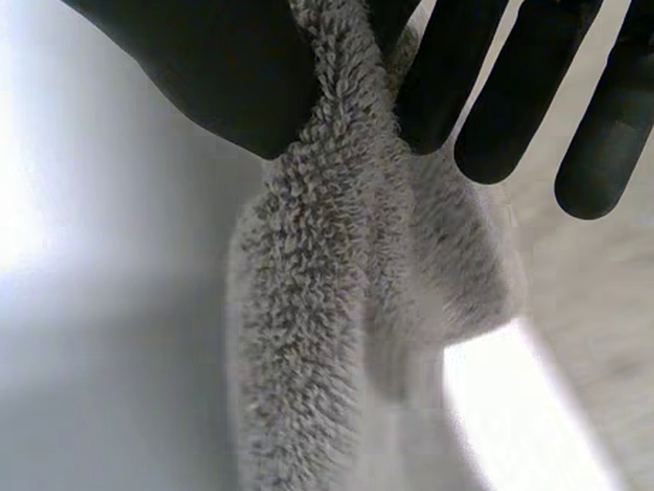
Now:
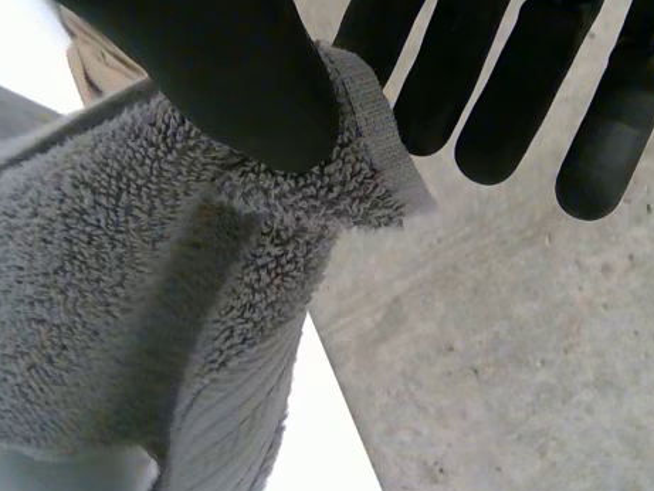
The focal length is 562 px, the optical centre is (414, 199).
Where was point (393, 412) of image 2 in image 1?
[573, 303]
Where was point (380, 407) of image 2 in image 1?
[557, 300]
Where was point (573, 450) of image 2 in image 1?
out of view
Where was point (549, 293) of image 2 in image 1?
out of view
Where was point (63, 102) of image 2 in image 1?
out of view
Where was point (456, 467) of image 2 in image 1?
out of view
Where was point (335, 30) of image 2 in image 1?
out of view
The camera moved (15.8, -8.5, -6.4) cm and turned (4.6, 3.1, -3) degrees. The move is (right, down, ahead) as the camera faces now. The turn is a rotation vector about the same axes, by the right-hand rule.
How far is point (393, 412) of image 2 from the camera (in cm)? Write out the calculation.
Match in image 1: (573, 303)
Lens distortion: small
Corrected for the turn = (573, 303) rotated by (-4.6, -3.1, 3) degrees = (536, 356)
Parallax in x = 536 - 393 = 143 px
Pixels from centre = 536 - 414 = 122 px
Depth = (focal length * move right - pixels from centre * move ahead) / parallax = (562 * 15.8 - 122 * (-6.4)) / 143 = (8879.6 - (-780.8)) / 143 = 9660.4 / 143 = 67.6 cm
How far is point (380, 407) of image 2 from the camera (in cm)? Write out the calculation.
Match in image 1: (557, 300)
Lens distortion: small
Corrected for the turn = (557, 300) rotated by (-4.6, -3.1, 3) degrees = (521, 352)
Parallax in x = 521 - 380 = 141 px
Pixels from centre = 521 - 414 = 107 px
Depth = (focal length * move right - pixels from centre * move ahead) / parallax = (562 * 15.8 - 107 * (-6.4)) / 141 = (8879.6 - (-684.8)) / 141 = 9564.4 / 141 = 67.8 cm
